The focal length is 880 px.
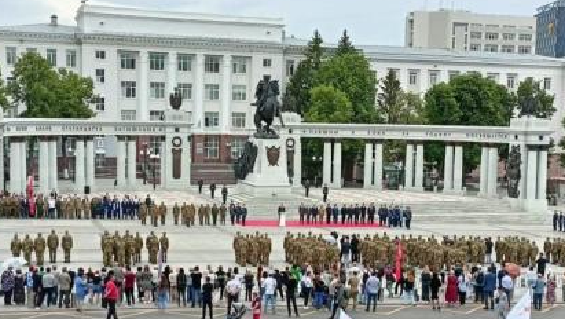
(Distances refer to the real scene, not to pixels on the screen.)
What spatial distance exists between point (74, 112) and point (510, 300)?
52794 mm

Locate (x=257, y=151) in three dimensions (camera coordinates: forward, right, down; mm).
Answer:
(55237, -1556, -473)

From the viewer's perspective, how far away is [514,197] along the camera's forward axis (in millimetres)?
59038

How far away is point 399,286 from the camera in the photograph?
29252 mm

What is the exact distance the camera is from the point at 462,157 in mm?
74091

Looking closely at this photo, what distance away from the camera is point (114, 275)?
25.5m

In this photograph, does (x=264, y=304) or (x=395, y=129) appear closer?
(x=264, y=304)

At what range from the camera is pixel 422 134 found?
65.5m

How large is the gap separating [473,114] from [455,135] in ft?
46.1

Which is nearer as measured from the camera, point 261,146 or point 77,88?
point 261,146

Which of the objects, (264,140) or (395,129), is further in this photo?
(395,129)

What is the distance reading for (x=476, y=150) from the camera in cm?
7641

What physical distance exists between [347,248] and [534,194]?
28.1 metres

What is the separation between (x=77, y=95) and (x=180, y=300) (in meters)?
50.3

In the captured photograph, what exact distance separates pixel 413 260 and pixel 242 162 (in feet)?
89.4

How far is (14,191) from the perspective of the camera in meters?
55.2

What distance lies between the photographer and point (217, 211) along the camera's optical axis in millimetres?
46005

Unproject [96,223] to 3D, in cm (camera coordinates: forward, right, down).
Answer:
(4492, -950, 327)

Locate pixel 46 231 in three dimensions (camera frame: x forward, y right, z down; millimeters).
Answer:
(40269, -10848, 3313)

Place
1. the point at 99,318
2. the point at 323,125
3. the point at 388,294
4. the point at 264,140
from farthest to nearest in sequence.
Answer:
the point at 323,125
the point at 264,140
the point at 388,294
the point at 99,318

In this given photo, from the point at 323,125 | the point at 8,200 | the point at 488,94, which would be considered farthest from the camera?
the point at 488,94

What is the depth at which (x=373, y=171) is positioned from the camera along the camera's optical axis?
75.7 meters

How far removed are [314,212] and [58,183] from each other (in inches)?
1035
